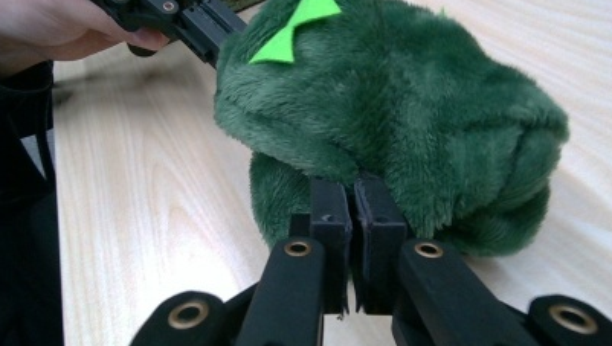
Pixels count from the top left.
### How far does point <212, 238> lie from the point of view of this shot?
roughly 18.1 centimeters

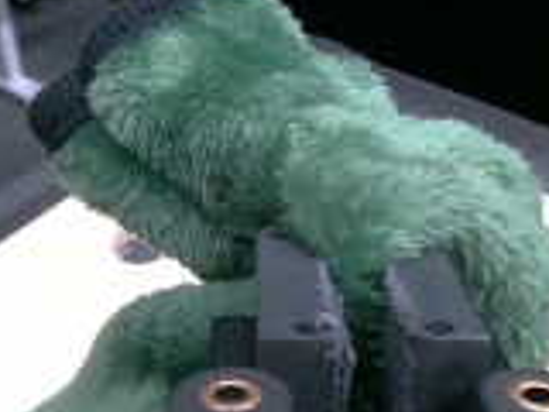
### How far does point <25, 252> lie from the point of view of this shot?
roughly 56.2 centimeters

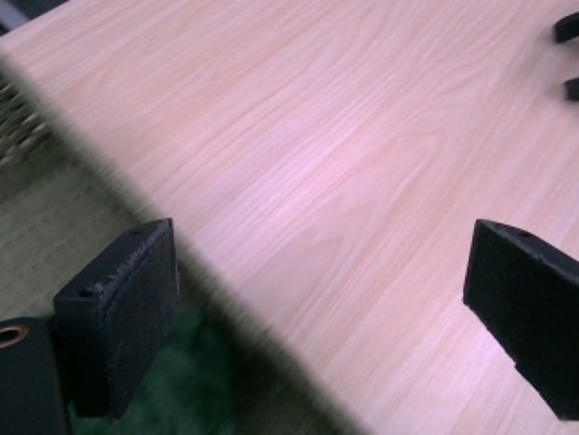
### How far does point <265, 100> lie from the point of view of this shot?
roughly 34.6 centimeters

